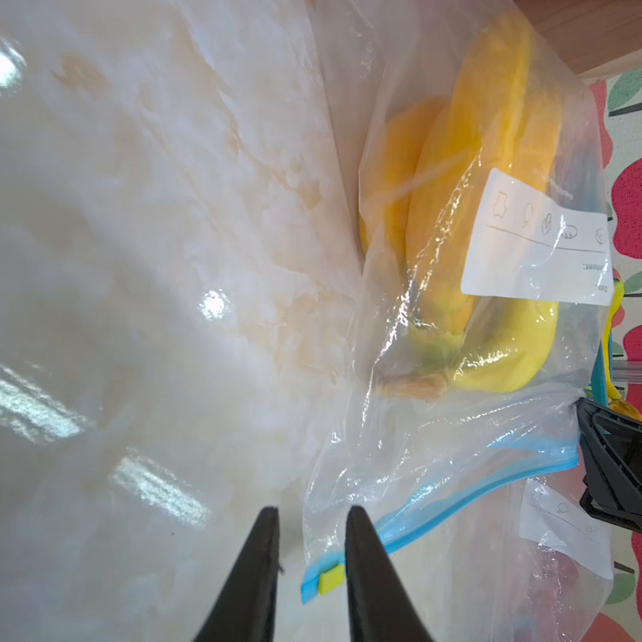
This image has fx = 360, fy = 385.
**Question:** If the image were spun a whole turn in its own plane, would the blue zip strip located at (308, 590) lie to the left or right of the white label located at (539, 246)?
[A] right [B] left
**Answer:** [B] left

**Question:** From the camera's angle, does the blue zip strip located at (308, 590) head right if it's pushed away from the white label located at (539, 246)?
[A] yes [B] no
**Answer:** [B] no

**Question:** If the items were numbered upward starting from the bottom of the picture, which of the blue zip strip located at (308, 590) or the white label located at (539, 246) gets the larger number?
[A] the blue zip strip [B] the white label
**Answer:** [B] the white label

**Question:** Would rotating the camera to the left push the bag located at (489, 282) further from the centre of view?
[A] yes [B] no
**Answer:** [A] yes

